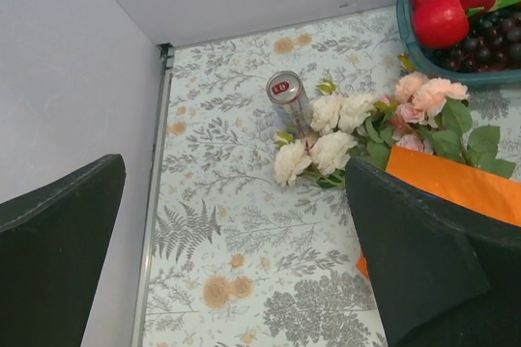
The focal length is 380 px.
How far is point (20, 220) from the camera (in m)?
0.082
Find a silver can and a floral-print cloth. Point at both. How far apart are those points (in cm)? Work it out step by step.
Silver can: pixel (286, 92), depth ≈ 53.3 cm
Floral-print cloth: pixel (256, 256), depth ≈ 58.0 cm
Difference across the image ≈ 25.1 cm
Depth difference = 58.0 - 53.3 = 4.7 cm
Total distance = √(difference across the image² + depth difference²) = √(25.1² + 4.7²) = 25.5 cm
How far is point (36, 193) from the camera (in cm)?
10.0
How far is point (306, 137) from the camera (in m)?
0.635
